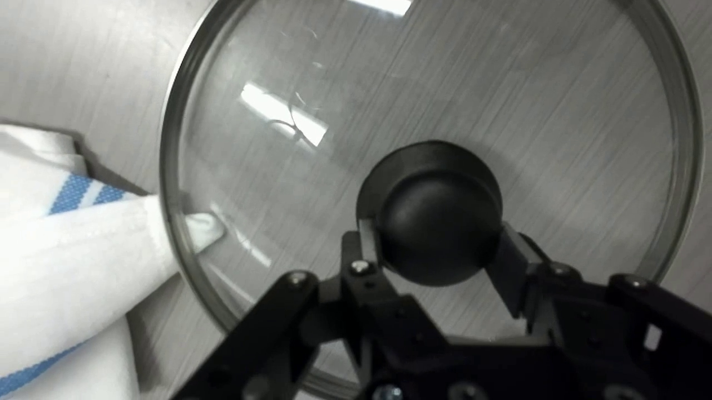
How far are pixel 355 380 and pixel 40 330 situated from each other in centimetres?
15.6

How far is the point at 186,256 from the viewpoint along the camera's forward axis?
20.6cm

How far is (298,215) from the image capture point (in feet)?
0.68

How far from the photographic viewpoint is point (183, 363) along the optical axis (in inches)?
9.30

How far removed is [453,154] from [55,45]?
190 mm

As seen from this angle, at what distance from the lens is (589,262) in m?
0.20

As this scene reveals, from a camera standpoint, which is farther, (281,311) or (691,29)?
(691,29)

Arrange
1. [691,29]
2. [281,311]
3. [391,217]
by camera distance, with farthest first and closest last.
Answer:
[691,29] → [391,217] → [281,311]

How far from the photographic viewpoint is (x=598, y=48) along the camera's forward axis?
0.18 m

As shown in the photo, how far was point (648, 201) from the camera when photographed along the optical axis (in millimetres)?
193

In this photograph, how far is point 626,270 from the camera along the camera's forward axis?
204mm

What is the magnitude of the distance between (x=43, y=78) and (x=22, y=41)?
0.69 inches

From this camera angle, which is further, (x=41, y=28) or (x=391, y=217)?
(x=41, y=28)

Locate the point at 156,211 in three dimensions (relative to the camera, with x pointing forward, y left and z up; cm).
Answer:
(19.4, 9.5, -0.5)

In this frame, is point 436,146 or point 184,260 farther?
point 184,260

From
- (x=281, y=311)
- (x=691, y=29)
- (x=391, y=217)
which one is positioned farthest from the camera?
(x=691, y=29)

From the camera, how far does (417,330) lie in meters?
0.09

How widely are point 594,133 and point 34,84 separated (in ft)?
0.87

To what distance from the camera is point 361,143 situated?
19.5 centimetres

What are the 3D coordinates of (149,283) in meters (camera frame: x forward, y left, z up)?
(0.204, 0.104, -0.041)

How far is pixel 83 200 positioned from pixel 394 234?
5.83 inches

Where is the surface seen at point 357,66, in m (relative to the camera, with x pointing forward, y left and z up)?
(0.185, 0.000, 0.061)

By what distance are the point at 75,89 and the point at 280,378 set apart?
0.598 ft
